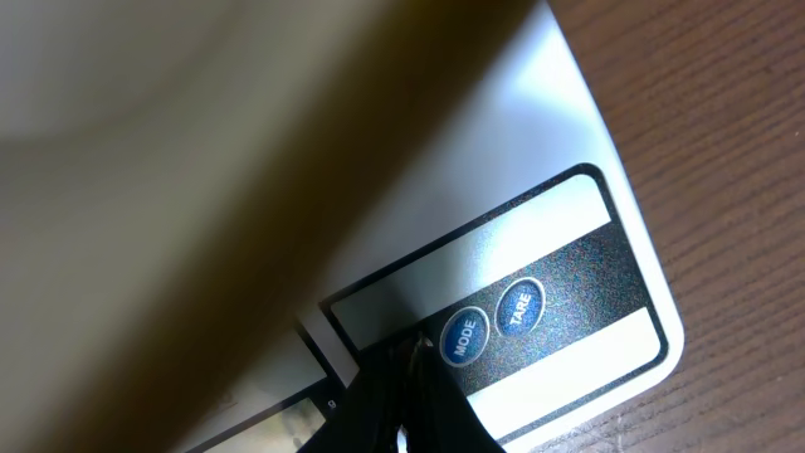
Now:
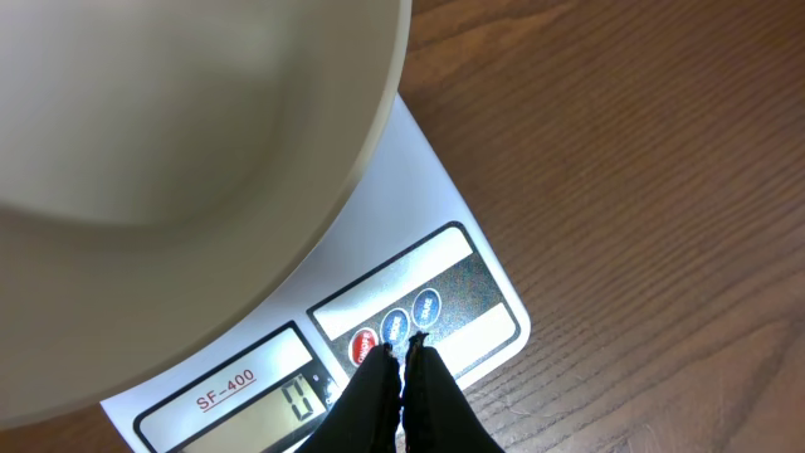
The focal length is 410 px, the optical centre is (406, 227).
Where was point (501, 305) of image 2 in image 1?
[644, 310]
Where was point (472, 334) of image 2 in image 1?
[589, 353]
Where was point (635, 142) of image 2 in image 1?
out of view
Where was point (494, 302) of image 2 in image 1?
[634, 306]
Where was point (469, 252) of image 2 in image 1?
[605, 220]
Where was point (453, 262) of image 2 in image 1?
[575, 236]
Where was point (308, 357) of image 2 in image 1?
[321, 374]
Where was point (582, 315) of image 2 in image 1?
[755, 324]
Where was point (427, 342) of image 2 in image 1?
[514, 362]
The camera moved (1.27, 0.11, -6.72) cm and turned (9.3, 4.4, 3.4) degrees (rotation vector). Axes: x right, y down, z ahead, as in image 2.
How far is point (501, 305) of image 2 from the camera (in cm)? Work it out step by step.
Same point in image 1: (644, 310)
Lens distortion: small
Corrected for the turn = (644, 310) rotated by (-9.3, -4.4, -3.4) degrees = (619, 363)
Disparity in x = 619 − 501 = 118 px
Pixels from centre = 619 − 406 = 213 px
Depth = (focal length × move right − pixels from centre × move ahead) ÷ disparity = (410 × 1.27 − 213 × (-6.72)) ÷ 118 = (520.7 − (-1431.36)) ÷ 118 = 1952.06 ÷ 118 = 16.5 cm
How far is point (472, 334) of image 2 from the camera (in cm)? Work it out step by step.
Same point in image 1: (589, 353)
Lens distortion: small
Corrected for the turn = (589, 353) rotated by (-9.3, -4.4, -3.4) degrees = (572, 414)
Disparity in x = 572 − 472 = 100 px
Pixels from centre = 572 − 406 = 166 px
Depth = (focal length × move right − pixels from centre × move ahead) ÷ disparity = (410 × 1.27 − 166 × (-6.72)) ÷ 100 = (520.7 − (-1115.52)) ÷ 100 = 1636.22 ÷ 100 = 16.4 cm
